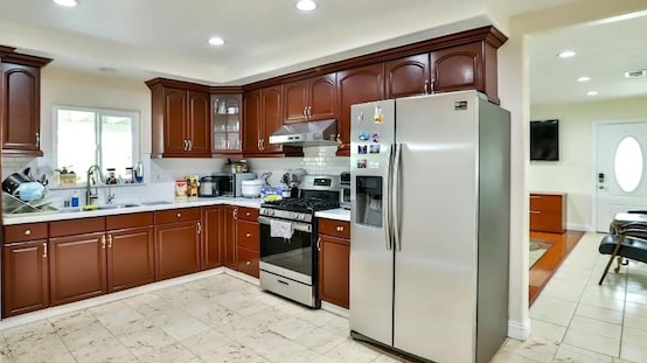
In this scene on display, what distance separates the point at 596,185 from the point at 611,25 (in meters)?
5.10

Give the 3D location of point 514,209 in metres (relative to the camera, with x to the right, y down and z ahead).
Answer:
(1.48, 0.22, 3.05)

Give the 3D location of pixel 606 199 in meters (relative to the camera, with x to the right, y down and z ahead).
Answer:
(5.18, 0.32, 7.26)

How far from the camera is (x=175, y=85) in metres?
4.51

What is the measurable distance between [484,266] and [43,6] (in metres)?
3.64

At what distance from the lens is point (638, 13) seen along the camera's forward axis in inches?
101

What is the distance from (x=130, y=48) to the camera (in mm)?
3869

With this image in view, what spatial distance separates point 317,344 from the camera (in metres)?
2.95

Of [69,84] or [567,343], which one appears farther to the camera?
[69,84]

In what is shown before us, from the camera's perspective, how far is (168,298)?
388 centimetres

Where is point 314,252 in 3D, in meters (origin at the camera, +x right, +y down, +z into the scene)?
(-0.08, 0.65, 3.57)

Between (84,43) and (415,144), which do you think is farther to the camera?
(84,43)

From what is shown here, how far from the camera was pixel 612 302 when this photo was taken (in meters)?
3.89

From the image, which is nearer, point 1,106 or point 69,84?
point 1,106

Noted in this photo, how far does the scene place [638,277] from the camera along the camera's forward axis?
475 centimetres

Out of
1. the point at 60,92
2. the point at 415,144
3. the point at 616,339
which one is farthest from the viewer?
the point at 60,92

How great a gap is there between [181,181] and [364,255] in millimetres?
2915

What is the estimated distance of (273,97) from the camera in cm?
448

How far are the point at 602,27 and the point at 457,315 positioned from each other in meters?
2.72

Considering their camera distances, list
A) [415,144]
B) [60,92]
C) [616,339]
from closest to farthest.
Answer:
[415,144]
[616,339]
[60,92]

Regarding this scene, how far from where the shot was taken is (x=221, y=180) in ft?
16.7

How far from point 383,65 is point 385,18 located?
42 cm

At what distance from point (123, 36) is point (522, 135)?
357cm
